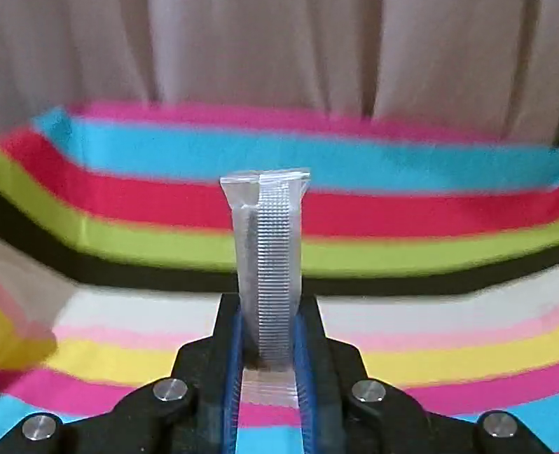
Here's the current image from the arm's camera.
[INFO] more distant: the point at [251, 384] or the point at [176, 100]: the point at [176, 100]
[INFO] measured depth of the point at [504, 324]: 16.6 in
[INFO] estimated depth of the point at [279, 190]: 4.2 in
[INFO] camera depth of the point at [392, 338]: 16.5 in
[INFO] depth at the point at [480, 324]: 16.9 in
